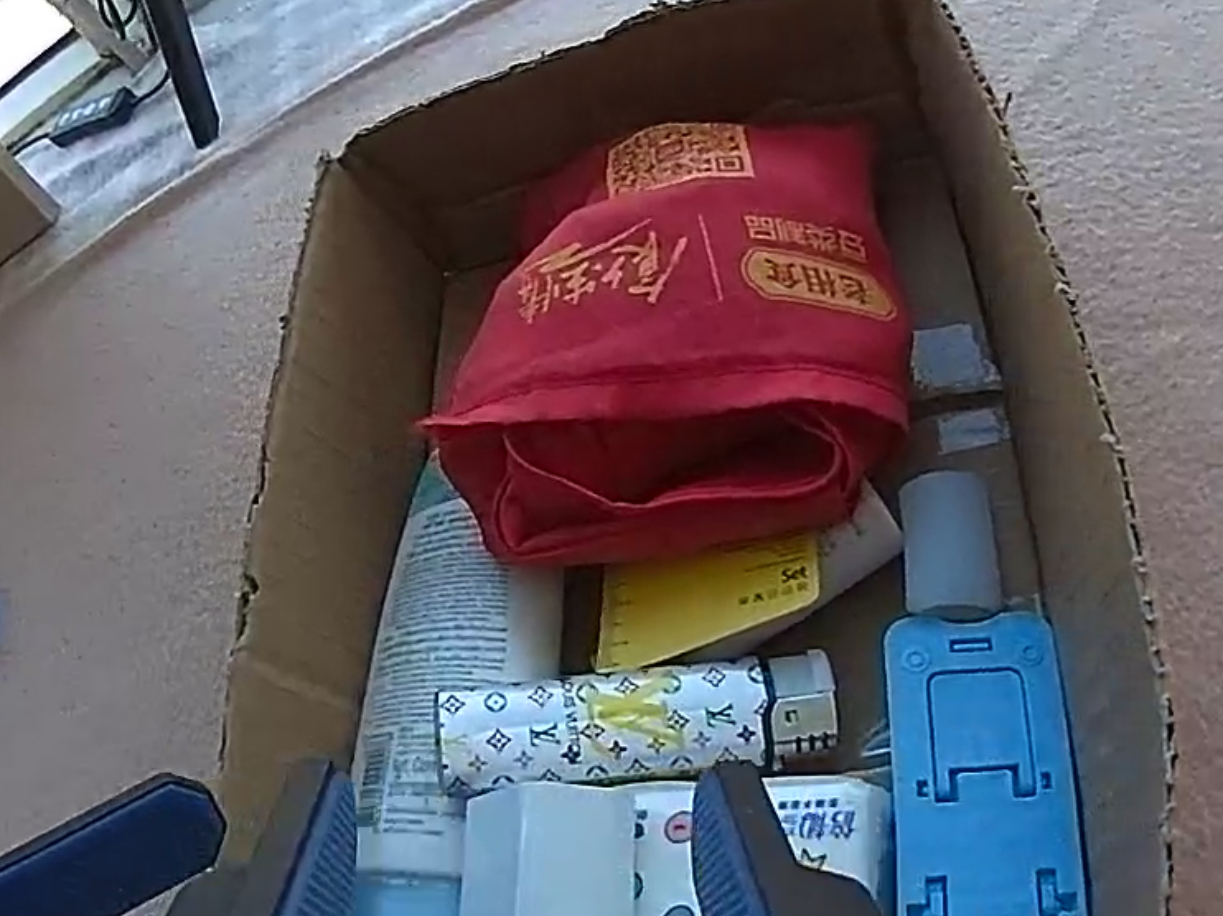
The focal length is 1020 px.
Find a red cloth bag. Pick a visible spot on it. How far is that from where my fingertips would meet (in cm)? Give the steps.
Where the fingertips would meet: at (527, 808), depth: about 12.9 cm
Red cloth bag: at (683, 369), depth: about 20.0 cm
Forward = object depth - fingertip depth = 20.0 - 12.9 = 7.1 cm
Right of the fingertips: about 3.2 cm
Down from the fingertips: about -6.8 cm
Distance = sqrt(forward^2 + right^2 + down^2) = sqrt(7.1^2 + 3.2^2 + (-6.8)^2) = 10.3 cm
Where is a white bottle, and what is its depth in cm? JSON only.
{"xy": [463, 615], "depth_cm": 22.6}
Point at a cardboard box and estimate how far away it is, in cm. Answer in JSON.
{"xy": [409, 243], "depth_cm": 29.7}
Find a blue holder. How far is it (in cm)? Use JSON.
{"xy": [986, 799], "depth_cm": 17.4}
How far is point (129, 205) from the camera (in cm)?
45.5
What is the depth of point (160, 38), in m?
0.413
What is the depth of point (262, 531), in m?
0.226
